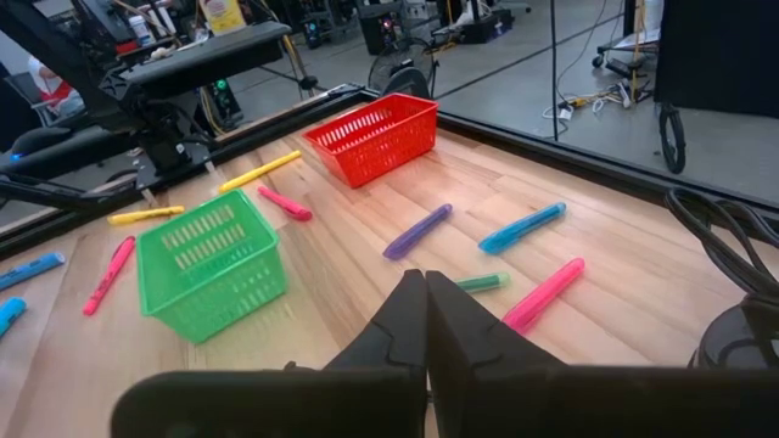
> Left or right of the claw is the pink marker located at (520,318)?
right
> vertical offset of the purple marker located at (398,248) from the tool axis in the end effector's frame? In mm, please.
down: 92 mm
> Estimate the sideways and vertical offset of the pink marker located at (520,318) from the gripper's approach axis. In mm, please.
right: 78 mm; down: 95 mm
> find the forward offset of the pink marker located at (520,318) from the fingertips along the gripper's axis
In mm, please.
125 mm
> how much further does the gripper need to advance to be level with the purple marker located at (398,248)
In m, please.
0.229 m
